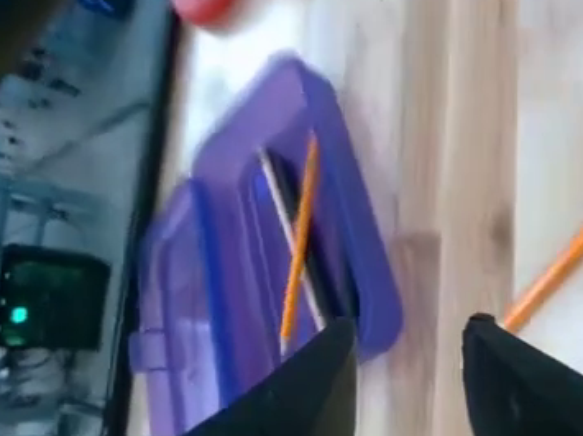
Prompt: Could you estimate how far the surface at (286, 351) is from the camera? In meters, please.
Response: 0.35m

Prompt: Is the surface at (13, 379) located more distant from the camera compared to the surface at (104, 72)?
Response: no

Prompt: Give me the range from the camera to the surface at (122, 331). In meters, please.
Response: 0.54m

Prompt: Need depth of the surface at (91, 343) from the camera. In meters, please.
Response: 2.73m

Prompt: For the log: distance between the surface at (91, 343) and the surface at (104, 72)? In meters, please.
Response: 1.74m

